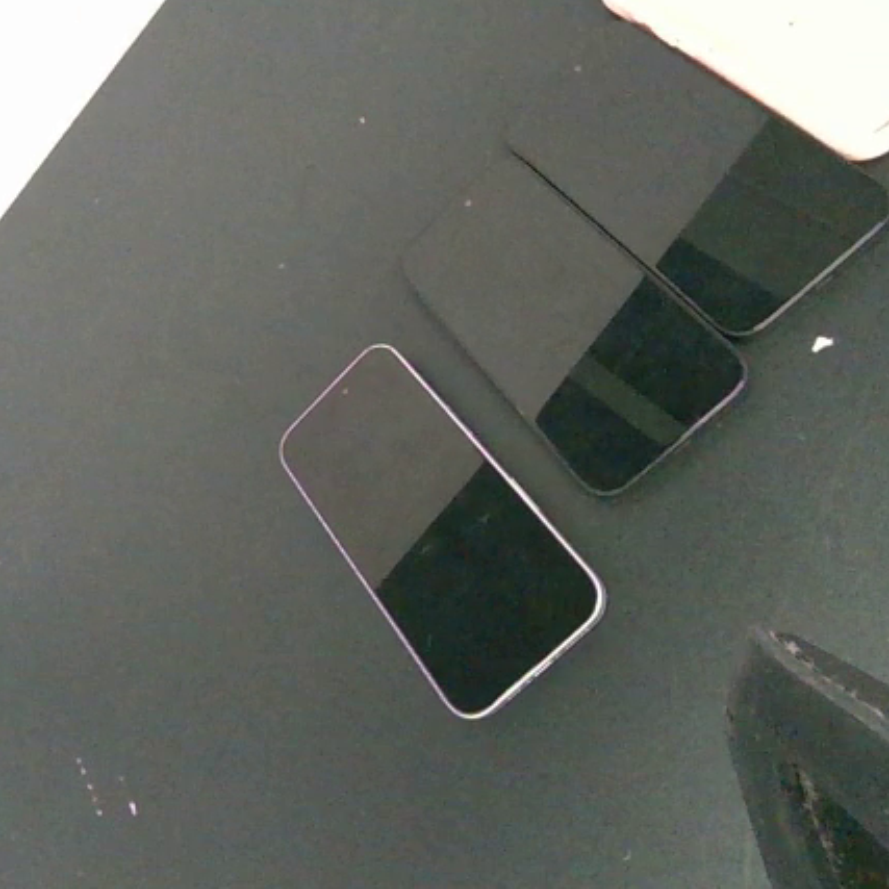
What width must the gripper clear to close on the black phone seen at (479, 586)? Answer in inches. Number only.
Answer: 2.9
